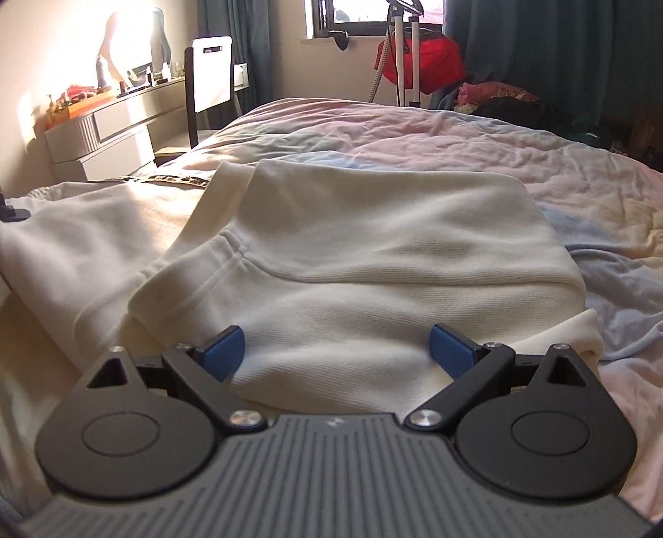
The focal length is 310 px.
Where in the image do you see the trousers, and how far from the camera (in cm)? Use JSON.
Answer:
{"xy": [373, 255], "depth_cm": 20.9}

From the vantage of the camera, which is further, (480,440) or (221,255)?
(221,255)

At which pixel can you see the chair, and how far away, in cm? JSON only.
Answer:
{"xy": [209, 74], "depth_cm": 116.3}

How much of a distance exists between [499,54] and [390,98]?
677mm

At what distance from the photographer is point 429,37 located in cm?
106.2

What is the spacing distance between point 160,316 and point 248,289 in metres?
0.055

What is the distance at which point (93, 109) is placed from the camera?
764mm

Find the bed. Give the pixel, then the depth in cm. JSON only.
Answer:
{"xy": [456, 136], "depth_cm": 53.5}

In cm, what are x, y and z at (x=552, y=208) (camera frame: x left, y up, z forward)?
(-27.2, 6.2, 31.8)

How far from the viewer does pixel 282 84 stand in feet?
5.669

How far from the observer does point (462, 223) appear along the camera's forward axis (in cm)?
22.5

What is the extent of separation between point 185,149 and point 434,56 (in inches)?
48.81

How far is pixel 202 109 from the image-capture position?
3.989 ft

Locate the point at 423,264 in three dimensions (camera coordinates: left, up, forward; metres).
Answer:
(-0.056, -0.005, 0.195)

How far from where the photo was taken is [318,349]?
15.2 centimetres

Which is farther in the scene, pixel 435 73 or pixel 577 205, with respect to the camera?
pixel 435 73

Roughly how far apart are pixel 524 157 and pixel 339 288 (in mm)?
465

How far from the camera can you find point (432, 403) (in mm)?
63

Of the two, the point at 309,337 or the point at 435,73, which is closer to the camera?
the point at 309,337

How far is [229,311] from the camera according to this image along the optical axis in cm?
16.0
